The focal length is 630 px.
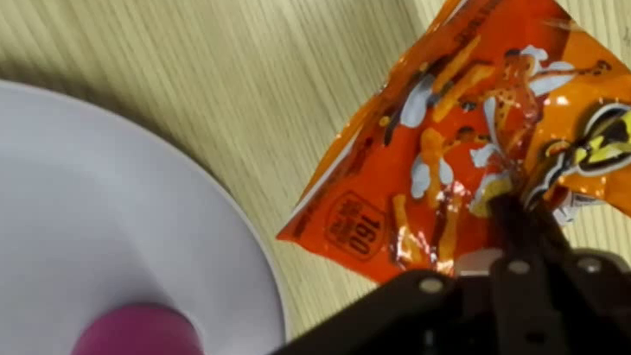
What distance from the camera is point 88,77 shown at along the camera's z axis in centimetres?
27.5

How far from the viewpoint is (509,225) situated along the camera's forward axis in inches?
5.67

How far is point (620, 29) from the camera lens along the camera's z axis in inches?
12.20

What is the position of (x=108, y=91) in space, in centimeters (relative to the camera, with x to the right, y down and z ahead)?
(-8.5, -3.6, 27.8)

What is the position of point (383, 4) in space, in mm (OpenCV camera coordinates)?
(31, -79, 285)

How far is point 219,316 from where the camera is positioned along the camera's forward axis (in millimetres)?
314

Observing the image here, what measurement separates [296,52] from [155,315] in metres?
0.135

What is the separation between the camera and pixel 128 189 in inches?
11.26

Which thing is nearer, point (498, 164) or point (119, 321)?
point (498, 164)

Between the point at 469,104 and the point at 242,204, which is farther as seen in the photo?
the point at 242,204

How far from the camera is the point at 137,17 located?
270 millimetres

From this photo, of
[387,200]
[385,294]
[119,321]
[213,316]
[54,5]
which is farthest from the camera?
[213,316]

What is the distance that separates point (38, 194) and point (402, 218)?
0.179 metres

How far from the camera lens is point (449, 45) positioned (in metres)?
0.170

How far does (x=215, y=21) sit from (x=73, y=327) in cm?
15.2

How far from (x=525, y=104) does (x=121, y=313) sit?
0.216 meters

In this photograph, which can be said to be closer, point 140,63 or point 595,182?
point 595,182

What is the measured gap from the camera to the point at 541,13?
160mm

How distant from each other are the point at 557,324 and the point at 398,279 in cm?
3.4

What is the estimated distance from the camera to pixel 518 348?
0.298ft

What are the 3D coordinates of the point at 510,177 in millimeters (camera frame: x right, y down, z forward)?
(50, 0, 158)

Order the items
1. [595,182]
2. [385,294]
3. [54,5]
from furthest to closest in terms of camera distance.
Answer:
[54,5] > [595,182] > [385,294]

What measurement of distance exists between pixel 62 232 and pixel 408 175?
0.181 m
